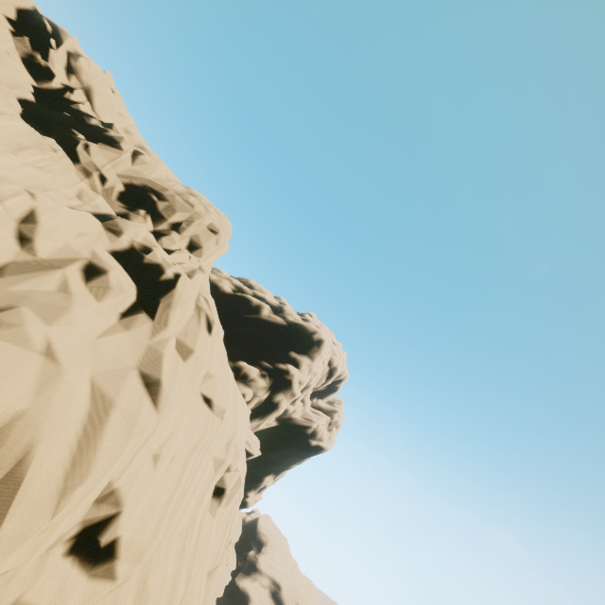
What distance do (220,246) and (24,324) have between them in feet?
46.9

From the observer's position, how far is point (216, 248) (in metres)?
19.8

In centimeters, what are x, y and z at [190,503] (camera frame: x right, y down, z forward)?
(-379, 679, 1023)

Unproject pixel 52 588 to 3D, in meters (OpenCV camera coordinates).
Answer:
(-5.22, 5.97, 6.31)

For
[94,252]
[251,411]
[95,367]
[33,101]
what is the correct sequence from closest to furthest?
1. [95,367]
2. [94,252]
3. [33,101]
4. [251,411]

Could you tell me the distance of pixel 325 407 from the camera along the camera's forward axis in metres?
42.6

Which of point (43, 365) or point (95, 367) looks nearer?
point (43, 365)

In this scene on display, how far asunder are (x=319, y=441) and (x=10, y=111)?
3875cm

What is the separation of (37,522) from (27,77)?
24.9 meters

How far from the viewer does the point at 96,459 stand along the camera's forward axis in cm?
616

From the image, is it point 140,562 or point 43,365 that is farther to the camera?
point 140,562

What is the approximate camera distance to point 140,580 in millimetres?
8156

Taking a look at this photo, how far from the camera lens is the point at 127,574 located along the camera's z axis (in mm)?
7738

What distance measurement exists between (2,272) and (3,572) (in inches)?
251

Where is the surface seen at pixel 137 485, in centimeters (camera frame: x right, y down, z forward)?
(-413, 458, 757)

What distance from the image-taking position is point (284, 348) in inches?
1220

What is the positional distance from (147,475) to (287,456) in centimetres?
3418

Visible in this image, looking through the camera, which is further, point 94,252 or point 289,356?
point 289,356

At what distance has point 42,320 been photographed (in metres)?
7.04

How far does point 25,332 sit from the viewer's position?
6.56 metres

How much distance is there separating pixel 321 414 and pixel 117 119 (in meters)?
37.5

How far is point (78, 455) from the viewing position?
6031 mm

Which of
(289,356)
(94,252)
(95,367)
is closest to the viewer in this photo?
(95,367)
